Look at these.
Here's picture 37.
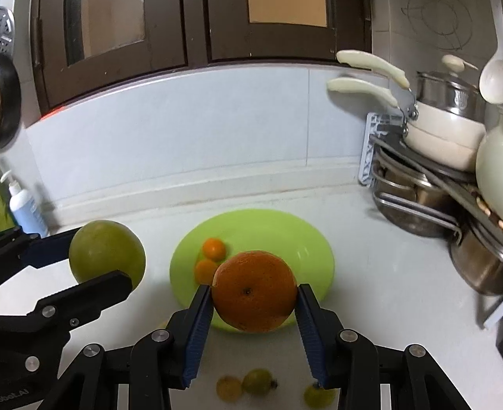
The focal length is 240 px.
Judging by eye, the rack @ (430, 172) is 11 inches from the camera.
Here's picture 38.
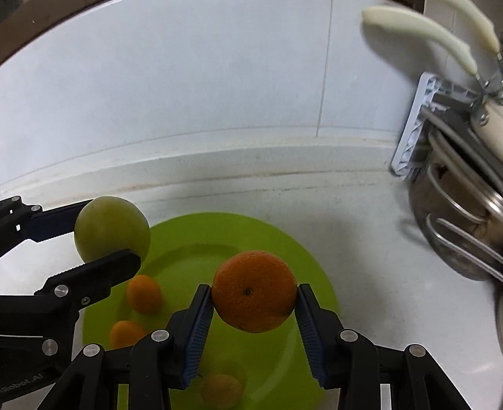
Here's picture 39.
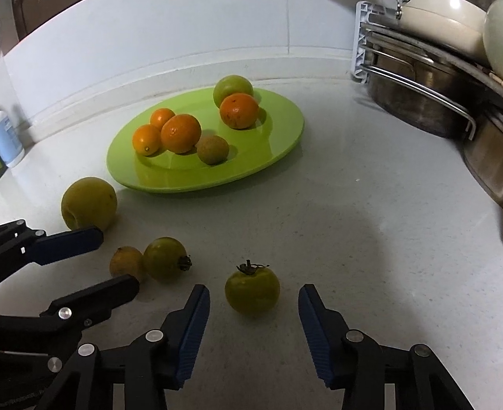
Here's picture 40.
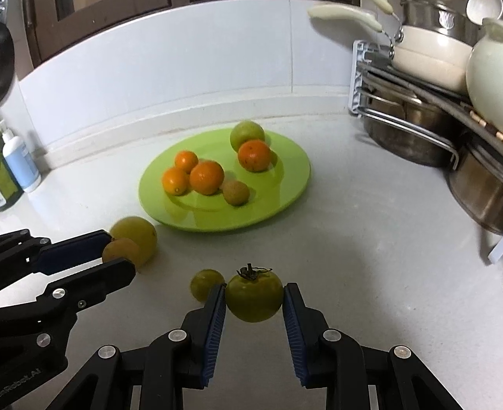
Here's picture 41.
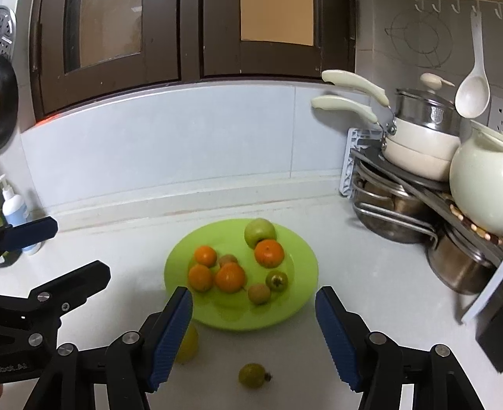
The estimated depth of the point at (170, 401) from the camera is 7 inches.
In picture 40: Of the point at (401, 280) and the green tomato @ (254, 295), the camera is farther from the point at (401, 280).
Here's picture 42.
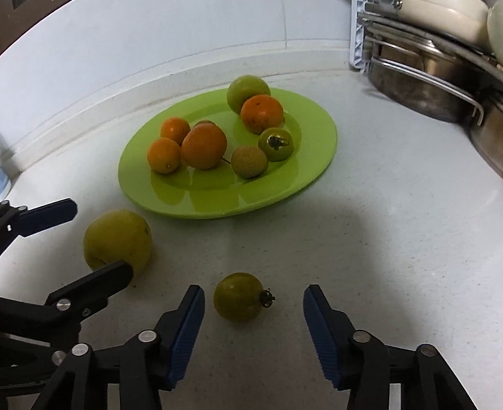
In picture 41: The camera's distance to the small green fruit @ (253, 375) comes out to 8 inches.
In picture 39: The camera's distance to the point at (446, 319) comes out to 4 inches.
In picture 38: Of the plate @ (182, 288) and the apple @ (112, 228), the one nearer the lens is the apple.
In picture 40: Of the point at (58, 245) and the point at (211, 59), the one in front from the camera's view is the point at (58, 245).
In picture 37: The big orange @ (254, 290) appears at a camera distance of 4 inches.
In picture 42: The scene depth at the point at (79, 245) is 7 inches.
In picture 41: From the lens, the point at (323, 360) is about 9 inches away.
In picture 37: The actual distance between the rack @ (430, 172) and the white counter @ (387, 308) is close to 8 inches.
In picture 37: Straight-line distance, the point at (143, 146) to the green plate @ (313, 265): 14 inches.
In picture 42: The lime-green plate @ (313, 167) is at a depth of 7 inches.
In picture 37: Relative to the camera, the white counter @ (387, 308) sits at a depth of 10 inches.
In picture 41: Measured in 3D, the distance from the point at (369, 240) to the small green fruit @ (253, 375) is 13 inches.
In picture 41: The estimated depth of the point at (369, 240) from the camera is 16 inches.
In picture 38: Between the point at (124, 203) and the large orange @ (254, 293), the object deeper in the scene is the point at (124, 203).
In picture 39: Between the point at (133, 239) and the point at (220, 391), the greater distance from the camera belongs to the point at (133, 239).
